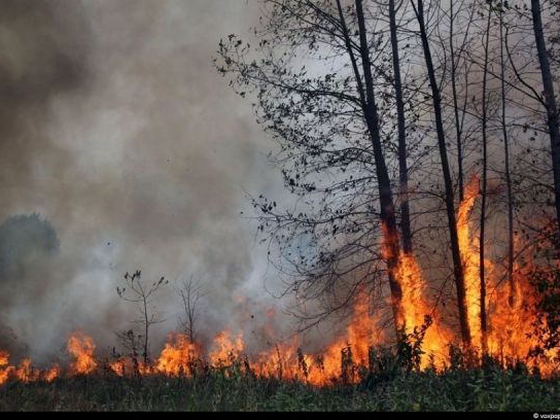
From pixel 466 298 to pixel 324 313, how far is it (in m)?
3.60

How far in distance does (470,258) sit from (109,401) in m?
10.4

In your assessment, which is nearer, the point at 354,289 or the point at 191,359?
the point at 191,359

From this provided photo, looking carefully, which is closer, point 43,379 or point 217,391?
point 217,391

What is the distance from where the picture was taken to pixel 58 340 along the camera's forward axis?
27.6 m

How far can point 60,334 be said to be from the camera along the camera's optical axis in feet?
92.0

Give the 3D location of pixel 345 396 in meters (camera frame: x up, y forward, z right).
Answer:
(-2.64, 8.26, 0.92)

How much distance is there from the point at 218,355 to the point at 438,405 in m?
10.8

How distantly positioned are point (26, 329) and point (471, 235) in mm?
21692

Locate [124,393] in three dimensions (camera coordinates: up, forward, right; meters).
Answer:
(-2.68, 8.48, -2.27)

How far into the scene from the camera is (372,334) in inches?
594

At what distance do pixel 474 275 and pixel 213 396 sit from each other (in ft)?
31.6

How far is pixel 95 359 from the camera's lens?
60.5 ft

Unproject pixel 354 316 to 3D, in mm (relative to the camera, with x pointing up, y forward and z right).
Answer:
(-2658, 14605, 1861)

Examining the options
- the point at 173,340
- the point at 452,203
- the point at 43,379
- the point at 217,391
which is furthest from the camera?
the point at 173,340

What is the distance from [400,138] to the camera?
15.7 m

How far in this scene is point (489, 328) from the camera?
14.6 meters

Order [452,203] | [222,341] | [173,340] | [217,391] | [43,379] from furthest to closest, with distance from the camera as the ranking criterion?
[173,340], [222,341], [452,203], [43,379], [217,391]

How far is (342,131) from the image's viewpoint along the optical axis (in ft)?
48.9

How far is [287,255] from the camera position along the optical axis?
1424 cm

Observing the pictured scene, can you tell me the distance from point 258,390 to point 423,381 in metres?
2.34

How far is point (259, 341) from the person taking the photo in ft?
75.7

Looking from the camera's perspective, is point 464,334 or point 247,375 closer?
point 247,375
